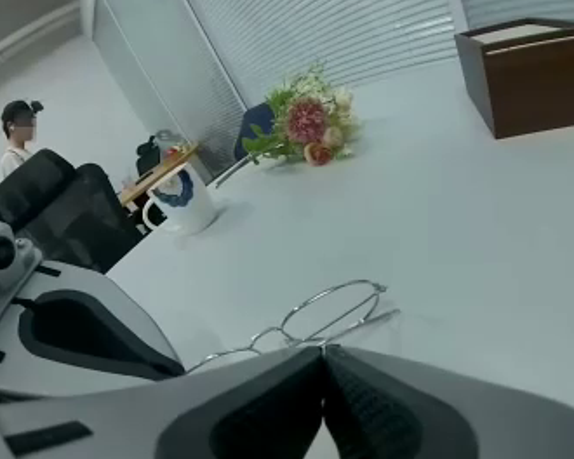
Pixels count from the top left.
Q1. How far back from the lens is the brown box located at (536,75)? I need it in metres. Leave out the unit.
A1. 0.151

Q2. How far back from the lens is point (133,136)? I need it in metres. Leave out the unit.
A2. 2.828

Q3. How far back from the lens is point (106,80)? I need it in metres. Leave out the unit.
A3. 2.536

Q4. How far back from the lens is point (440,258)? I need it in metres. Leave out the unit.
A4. 0.153

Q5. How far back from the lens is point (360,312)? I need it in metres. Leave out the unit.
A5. 0.157

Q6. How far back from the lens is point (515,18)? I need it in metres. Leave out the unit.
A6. 0.362

